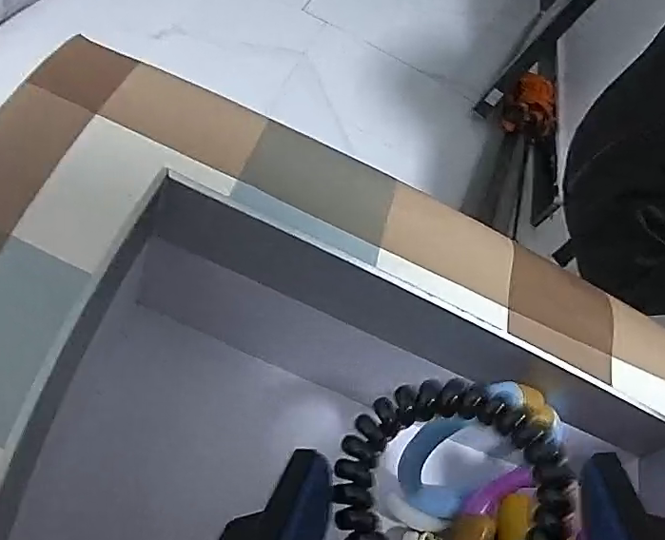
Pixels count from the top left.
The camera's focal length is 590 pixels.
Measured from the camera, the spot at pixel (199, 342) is 181mm away.
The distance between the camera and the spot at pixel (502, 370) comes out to 159mm.
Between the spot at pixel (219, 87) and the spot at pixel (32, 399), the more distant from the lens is the spot at pixel (219, 87).
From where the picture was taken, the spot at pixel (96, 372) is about 164mm away.
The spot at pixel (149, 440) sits 160mm from the camera.
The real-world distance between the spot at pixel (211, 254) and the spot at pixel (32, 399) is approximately 67mm.
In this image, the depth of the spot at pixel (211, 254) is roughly 152mm.
